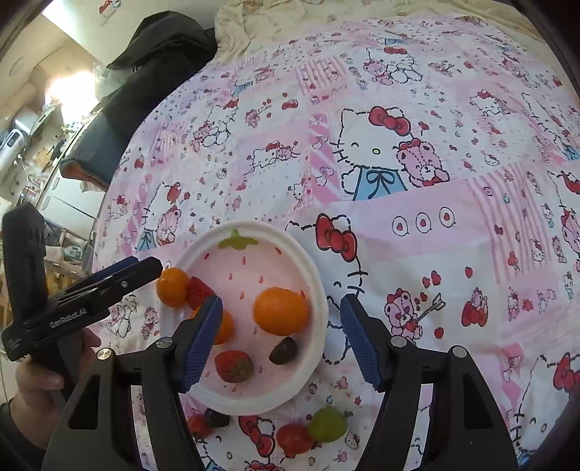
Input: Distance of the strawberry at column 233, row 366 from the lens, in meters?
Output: 0.175 m or so.
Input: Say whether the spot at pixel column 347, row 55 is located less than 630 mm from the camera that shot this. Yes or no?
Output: Yes
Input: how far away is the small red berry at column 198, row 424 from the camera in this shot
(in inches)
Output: I'd say 6.5 in.
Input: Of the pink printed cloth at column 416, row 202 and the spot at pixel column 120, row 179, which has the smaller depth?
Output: Should be the pink printed cloth at column 416, row 202.
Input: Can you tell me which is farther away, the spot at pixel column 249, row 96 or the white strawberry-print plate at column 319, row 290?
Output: It's the spot at pixel column 249, row 96.
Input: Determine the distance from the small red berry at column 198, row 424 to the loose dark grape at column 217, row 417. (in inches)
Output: About 1.0 in, straight-line.
